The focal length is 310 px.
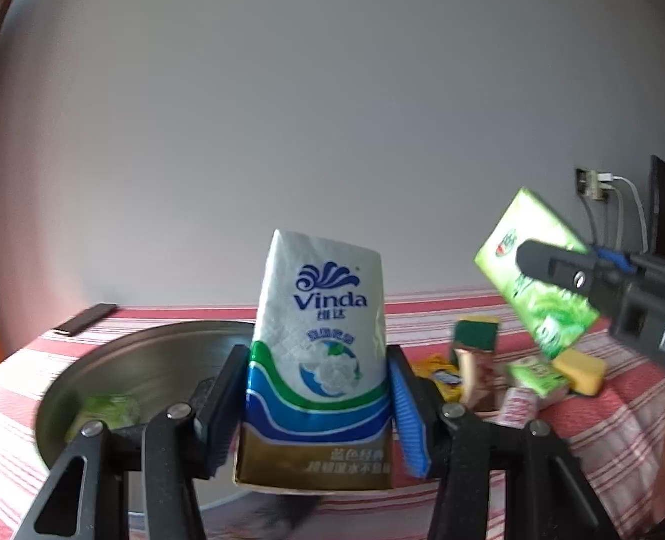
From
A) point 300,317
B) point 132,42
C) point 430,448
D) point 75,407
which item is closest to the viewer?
point 430,448

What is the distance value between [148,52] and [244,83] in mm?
252

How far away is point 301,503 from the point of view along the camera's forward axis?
5.73 inches

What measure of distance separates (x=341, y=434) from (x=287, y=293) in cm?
5.3

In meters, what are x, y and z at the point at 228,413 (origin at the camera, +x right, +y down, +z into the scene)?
(-0.030, 0.042, 0.079)

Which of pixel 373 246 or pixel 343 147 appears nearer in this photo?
pixel 343 147

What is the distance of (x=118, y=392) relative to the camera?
0.820 feet

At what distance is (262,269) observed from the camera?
0.579 meters

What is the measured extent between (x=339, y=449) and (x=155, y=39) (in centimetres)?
75.8

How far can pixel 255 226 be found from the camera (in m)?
0.559

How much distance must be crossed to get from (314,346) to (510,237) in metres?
0.112

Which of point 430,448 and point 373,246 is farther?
point 373,246

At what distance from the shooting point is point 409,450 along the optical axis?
2.91 inches

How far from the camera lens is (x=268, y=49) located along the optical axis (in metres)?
0.476

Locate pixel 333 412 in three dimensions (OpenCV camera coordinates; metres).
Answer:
(0.001, 0.044, 0.087)

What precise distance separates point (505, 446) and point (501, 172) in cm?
66.3

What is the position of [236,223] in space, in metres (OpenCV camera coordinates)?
(-0.179, -0.088, 0.554)

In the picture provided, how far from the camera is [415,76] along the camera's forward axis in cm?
51.4

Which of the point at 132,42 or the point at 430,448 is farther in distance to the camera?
the point at 132,42

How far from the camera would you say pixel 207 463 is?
2.39 inches

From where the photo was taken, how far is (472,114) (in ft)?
1.780

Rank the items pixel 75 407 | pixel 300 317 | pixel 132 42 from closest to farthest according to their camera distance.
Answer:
pixel 300 317
pixel 75 407
pixel 132 42

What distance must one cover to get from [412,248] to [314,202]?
0.698ft
